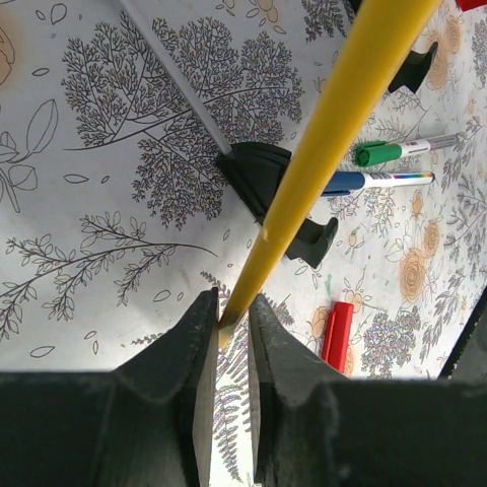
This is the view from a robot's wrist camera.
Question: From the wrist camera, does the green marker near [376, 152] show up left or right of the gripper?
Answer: right

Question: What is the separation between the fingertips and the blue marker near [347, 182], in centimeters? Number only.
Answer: 13.6

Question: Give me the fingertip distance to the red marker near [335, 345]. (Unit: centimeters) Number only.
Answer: 13.2

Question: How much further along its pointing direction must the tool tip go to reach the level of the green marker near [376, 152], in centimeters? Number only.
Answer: 14.1

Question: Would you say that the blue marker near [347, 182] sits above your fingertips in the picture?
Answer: yes

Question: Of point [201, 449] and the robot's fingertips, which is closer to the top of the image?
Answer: the robot's fingertips

